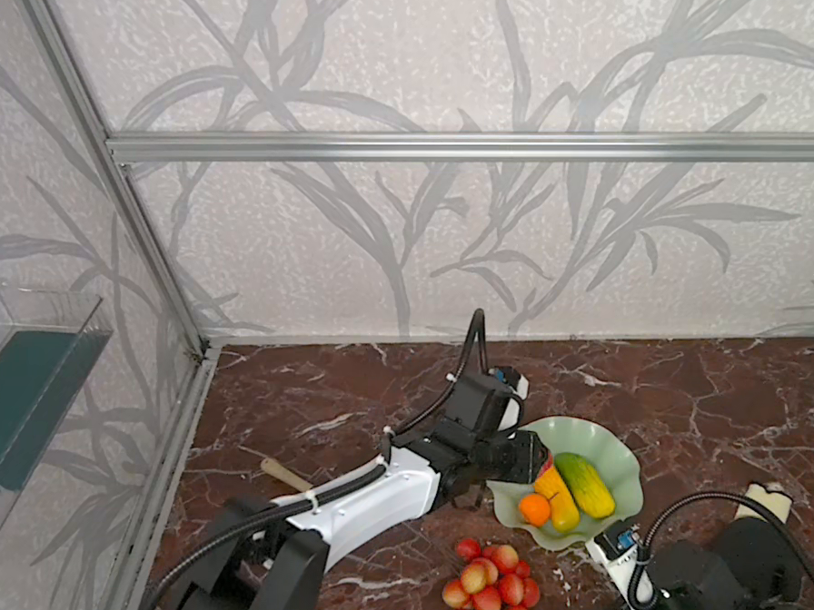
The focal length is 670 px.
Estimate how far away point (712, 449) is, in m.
1.089
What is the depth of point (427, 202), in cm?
106.2
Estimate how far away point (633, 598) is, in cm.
69.1
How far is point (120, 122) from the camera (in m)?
0.941
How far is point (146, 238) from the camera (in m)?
1.057
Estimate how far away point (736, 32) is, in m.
0.868
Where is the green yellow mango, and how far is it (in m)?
(592, 496), 0.978 m
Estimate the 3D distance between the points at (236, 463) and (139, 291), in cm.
32.6
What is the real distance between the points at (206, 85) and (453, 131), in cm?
34.2
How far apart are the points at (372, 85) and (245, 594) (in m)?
0.710
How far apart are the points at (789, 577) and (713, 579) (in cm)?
41.3
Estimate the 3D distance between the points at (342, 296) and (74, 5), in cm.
54.2
